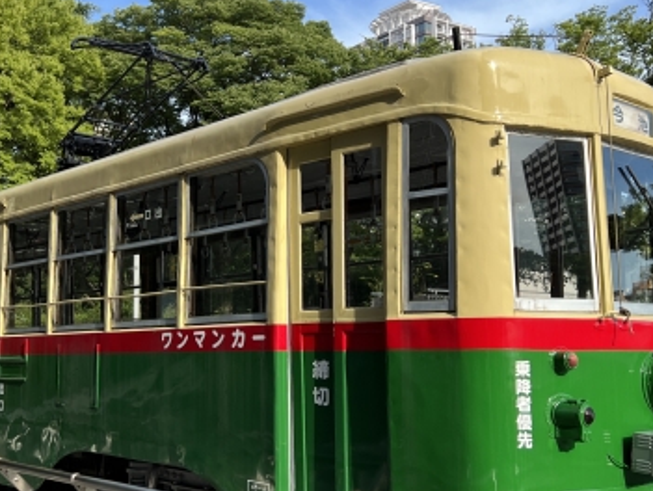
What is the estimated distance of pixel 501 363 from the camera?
500 centimetres

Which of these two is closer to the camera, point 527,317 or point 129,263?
point 527,317

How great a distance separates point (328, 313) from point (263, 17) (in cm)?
2717

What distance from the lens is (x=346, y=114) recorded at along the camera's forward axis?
5.66 metres

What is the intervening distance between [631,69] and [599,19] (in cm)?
171

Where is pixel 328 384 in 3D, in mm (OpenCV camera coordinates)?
(8, 837, 5550)

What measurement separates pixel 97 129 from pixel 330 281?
2202 cm

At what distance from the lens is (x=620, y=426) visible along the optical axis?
214 inches

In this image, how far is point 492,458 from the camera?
16.1ft

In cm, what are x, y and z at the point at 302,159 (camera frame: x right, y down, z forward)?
(-16, -56, 591)

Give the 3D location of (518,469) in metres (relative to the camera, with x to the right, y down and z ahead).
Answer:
(1.02, 1.19, 4.97)

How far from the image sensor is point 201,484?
22.0 ft

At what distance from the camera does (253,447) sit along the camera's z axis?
582 cm

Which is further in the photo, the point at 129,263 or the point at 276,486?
the point at 129,263

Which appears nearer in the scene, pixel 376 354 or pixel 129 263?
pixel 376 354

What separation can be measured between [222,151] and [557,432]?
286 centimetres

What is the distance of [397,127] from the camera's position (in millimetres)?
5391

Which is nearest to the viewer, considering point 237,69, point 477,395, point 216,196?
point 477,395

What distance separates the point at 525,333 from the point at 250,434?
6.20ft

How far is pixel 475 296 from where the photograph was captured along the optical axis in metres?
5.06

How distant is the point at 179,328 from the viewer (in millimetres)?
6478

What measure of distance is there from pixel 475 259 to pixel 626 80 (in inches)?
70.1

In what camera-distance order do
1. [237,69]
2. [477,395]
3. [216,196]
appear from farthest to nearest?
[237,69]
[216,196]
[477,395]
